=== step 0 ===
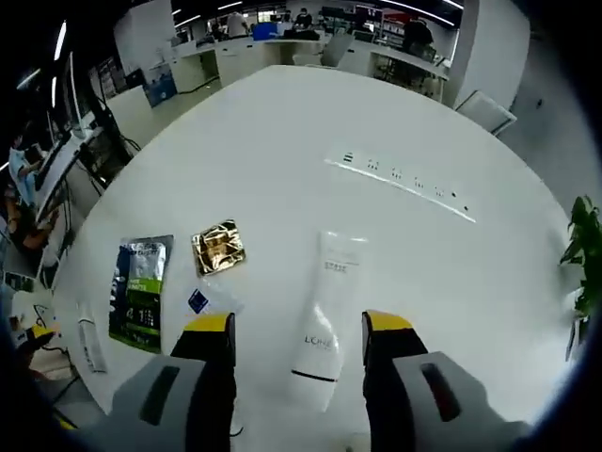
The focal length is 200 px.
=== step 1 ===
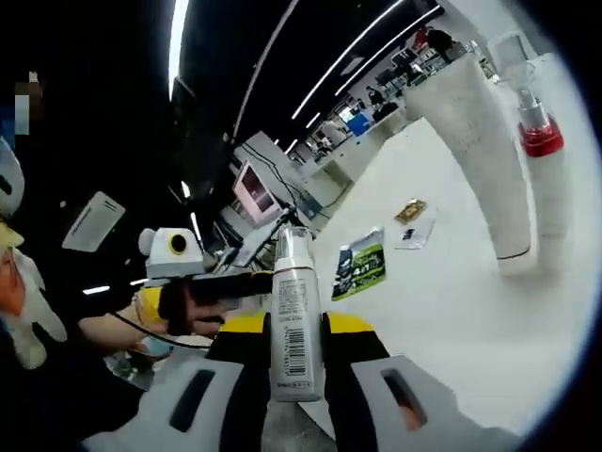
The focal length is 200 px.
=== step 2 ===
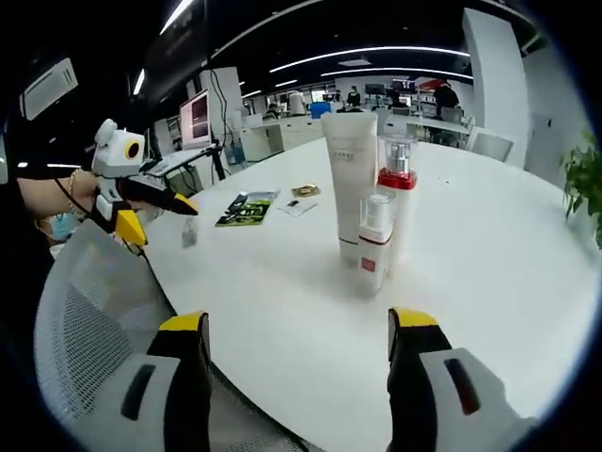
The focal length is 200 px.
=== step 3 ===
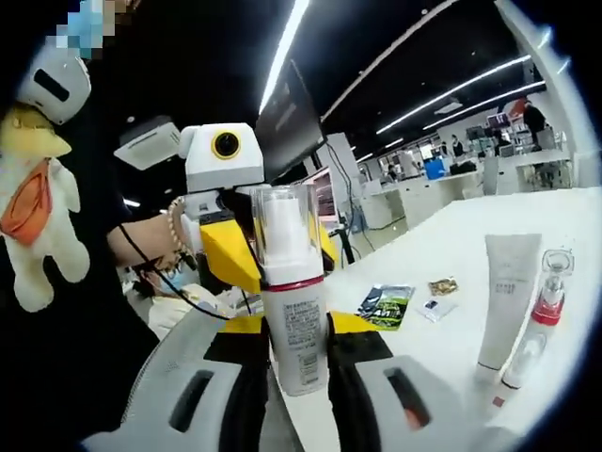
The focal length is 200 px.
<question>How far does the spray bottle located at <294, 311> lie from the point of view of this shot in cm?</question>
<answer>The camera is 8.2 centimeters from the spray bottle located at <294, 311>.</answer>
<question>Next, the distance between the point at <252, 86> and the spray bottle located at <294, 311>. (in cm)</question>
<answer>Just about 286.8 centimeters.</answer>
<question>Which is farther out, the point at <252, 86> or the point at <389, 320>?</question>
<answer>The point at <252, 86>, I'd say.</answer>
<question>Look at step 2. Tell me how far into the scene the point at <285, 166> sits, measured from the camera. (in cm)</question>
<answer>It's 70.4 centimeters away.</answer>
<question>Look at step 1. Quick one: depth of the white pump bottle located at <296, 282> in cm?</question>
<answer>About 11.2 centimeters.</answer>
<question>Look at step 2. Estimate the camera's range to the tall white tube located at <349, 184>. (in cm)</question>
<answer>Maybe 20.8 centimeters.</answer>
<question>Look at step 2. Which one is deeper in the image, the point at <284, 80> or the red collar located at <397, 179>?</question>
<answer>Looks like the point at <284, 80>.</answer>
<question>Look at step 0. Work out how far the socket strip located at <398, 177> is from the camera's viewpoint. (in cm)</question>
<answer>28.7 centimeters, roughly.</answer>
